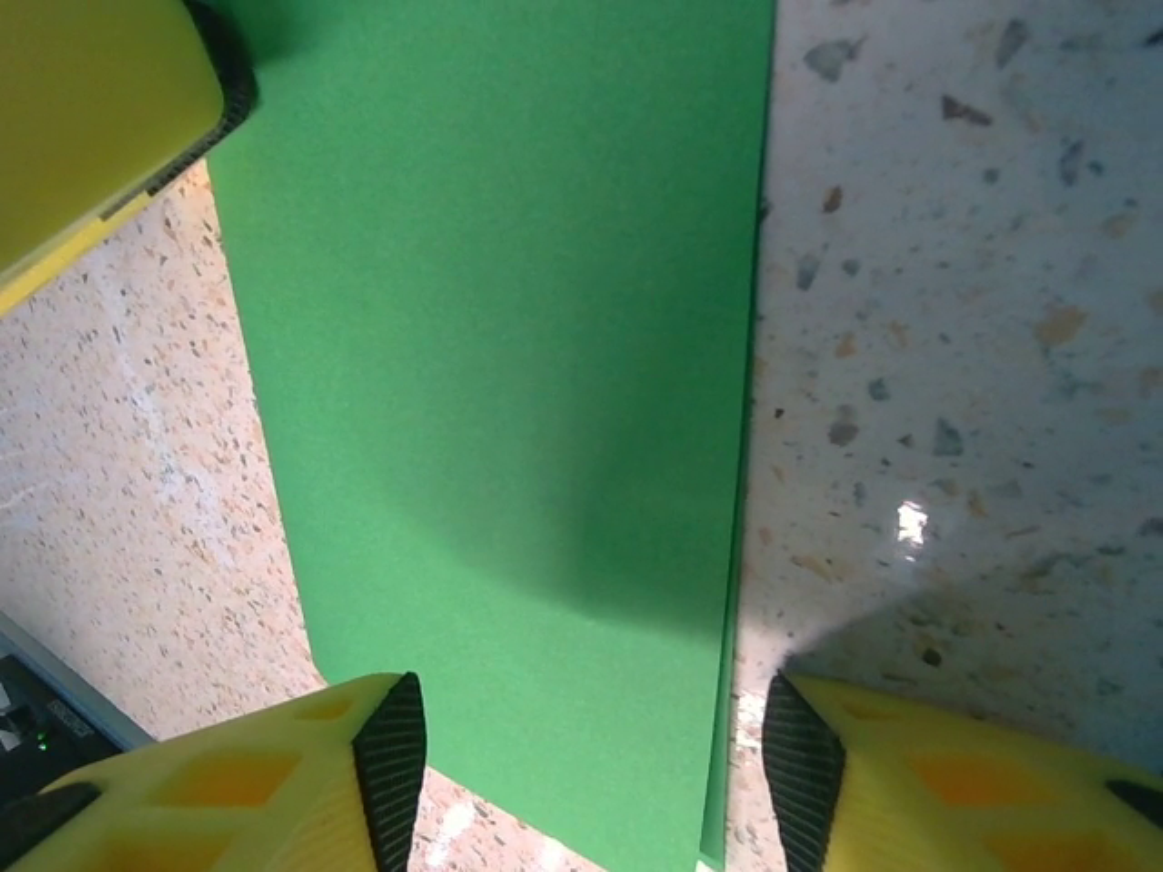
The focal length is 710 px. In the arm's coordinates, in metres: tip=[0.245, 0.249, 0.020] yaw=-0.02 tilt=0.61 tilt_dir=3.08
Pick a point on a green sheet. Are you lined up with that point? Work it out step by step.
Green sheet: at (486, 200)
Where the gripper would land if it went straight down: (646, 650)
Error right in the image ≈ -0.023 m
Error up in the image ≈ 0.062 m
Image right, in the arm's axes = (cos(yaw), sin(yaw)) = (cos(-0.02), sin(-0.02)) = (1.000, -0.020)
Image up, in the arm's axes = (-sin(yaw), cos(yaw)) = (0.020, 1.000)
Move = error right · image right + error up · image up = -0.023 · (1.000, -0.020) + 0.062 · (0.020, 1.000) = (-0.022, 0.062) m
New position = tip + move = (0.245, 0.249) + (-0.022, 0.062) = (0.223, 0.311) m
Distance to move = √((-0.022)² + 0.062²) = 0.066 m
Lined up (within 0.02 m)? 0.066 ≥ 0.02, so no
